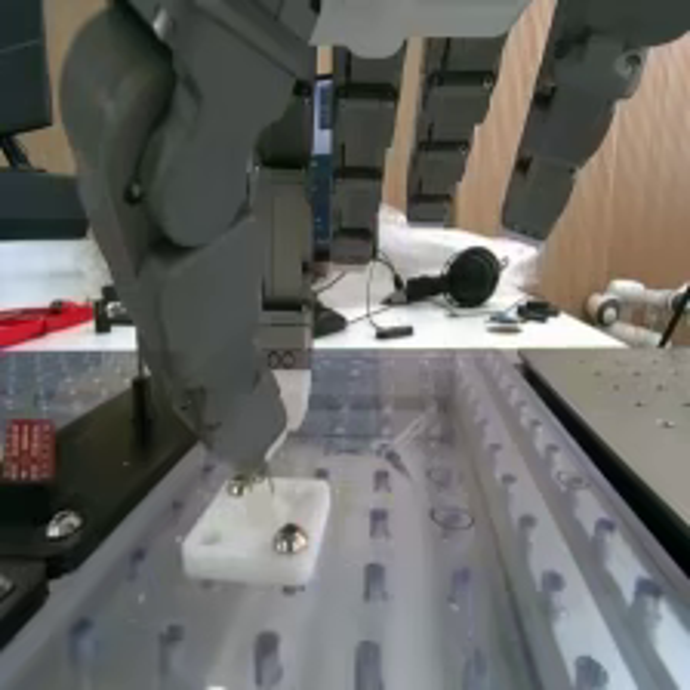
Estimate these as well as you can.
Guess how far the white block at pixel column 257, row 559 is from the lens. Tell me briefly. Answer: I'd say 119 mm.
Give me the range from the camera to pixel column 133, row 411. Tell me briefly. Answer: I'd estimate 212 mm.
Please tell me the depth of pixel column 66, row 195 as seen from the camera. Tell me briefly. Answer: Roughly 1236 mm.
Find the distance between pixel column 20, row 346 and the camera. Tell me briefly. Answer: Estimated at 740 mm.
